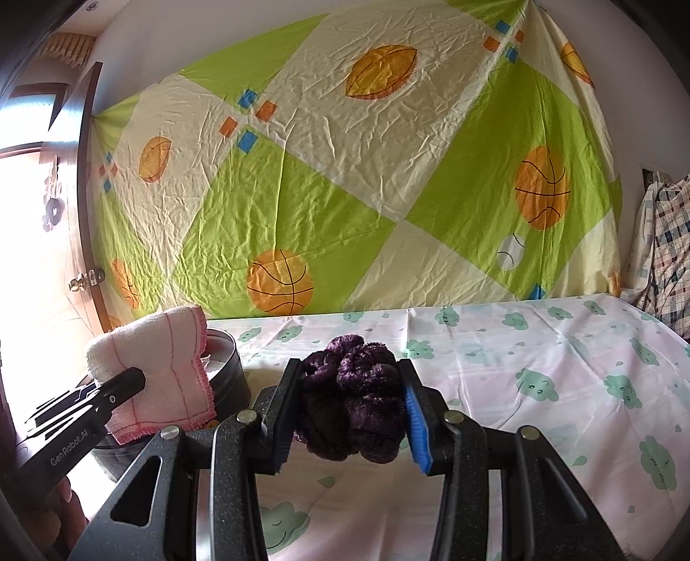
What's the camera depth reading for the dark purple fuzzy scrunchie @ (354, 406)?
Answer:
0.09 m
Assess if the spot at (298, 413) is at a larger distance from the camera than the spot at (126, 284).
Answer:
no
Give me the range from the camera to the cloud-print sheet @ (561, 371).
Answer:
0.23 m
